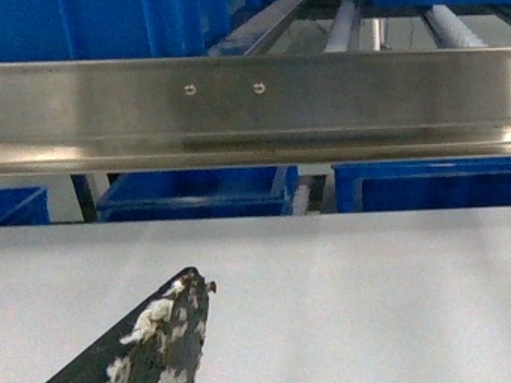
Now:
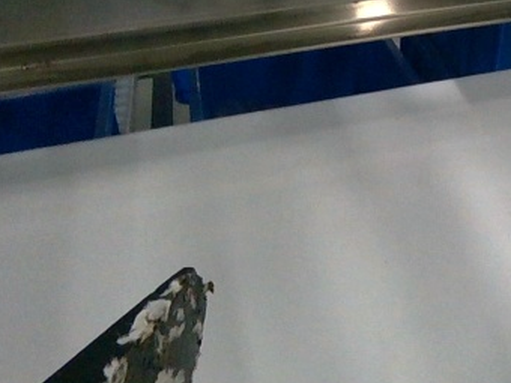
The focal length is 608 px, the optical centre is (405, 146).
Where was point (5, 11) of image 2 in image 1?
[258, 109]
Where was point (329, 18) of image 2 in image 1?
[474, 139]
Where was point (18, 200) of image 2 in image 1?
[231, 249]
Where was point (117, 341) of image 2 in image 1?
on the gripper
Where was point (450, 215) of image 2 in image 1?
out of view
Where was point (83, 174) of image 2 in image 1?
[277, 238]
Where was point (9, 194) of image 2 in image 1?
[226, 245]
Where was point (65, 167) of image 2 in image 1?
[265, 232]
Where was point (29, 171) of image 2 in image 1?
[241, 232]
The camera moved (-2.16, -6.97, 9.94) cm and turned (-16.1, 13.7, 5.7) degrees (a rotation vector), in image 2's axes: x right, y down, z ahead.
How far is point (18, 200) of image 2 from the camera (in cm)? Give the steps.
Match in image 1: (231, 249)
Lens distortion: small
Corrected for the turn = (231, 249) rotated by (16.1, -13.7, -5.7) degrees = (65, 104)
Parallax in y = 104 − 200 = -96 px
Pixels from centre = 104 − 146 = -42 px
Depth = (focal length × move down − pixels from centre × move ahead) ÷ parallax = (608 × (-6.97) − (-42) × 9.94) ÷ (-96) = (-4237.76 − (-417.48)) ÷ (-96) = -3820.28 ÷ (-96) = 39.8 cm
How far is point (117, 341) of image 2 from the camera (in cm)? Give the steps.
Match in image 1: it moves with the camera, so can't triangulate
Estimated depth ≈ 7.8 cm
